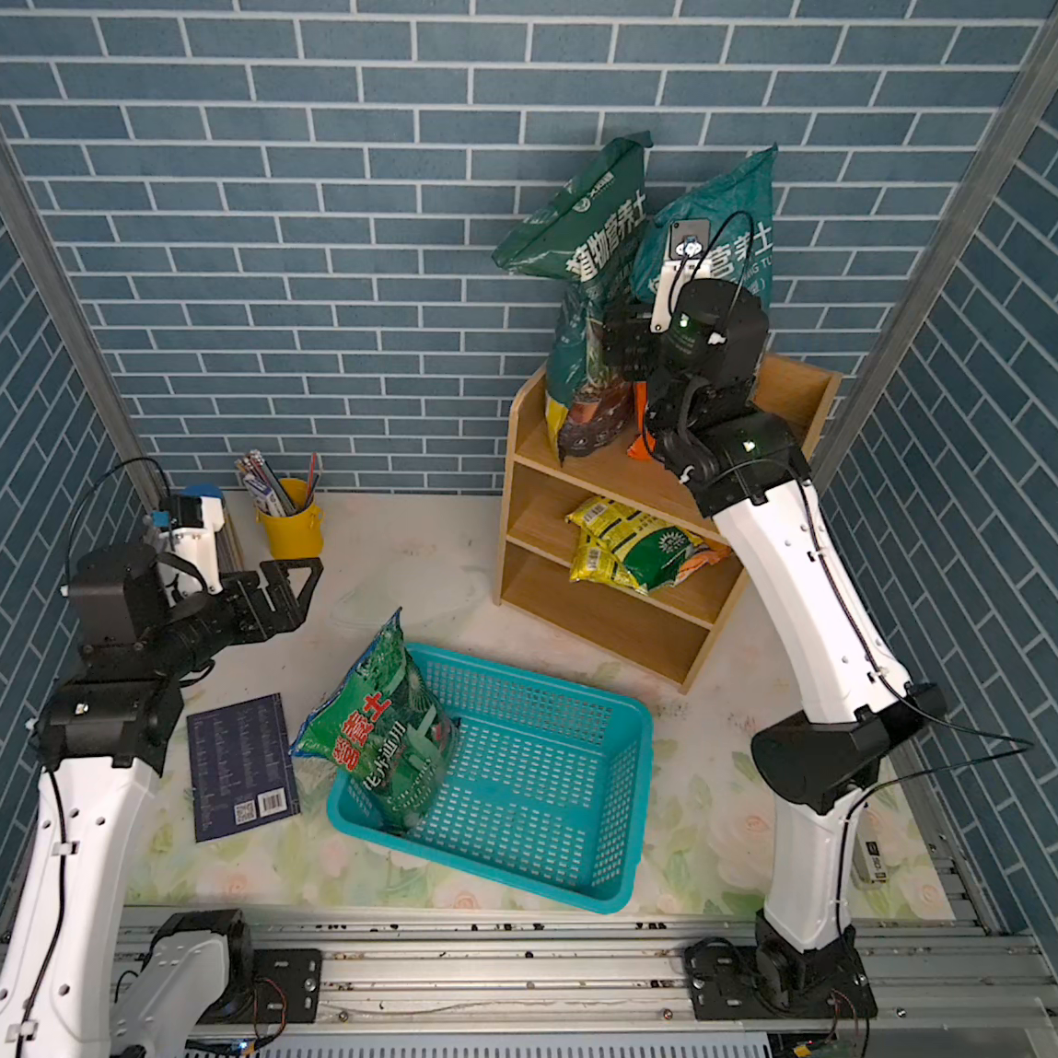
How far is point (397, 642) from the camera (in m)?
0.80
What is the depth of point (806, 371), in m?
0.83
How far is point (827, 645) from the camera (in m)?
0.49
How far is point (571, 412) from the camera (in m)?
0.76
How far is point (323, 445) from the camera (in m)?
1.18
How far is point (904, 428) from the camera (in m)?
1.00
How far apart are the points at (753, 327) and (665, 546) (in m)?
0.44
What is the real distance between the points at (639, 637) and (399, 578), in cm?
39.7
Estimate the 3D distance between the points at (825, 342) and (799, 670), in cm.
71.7
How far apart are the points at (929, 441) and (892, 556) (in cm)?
17.9
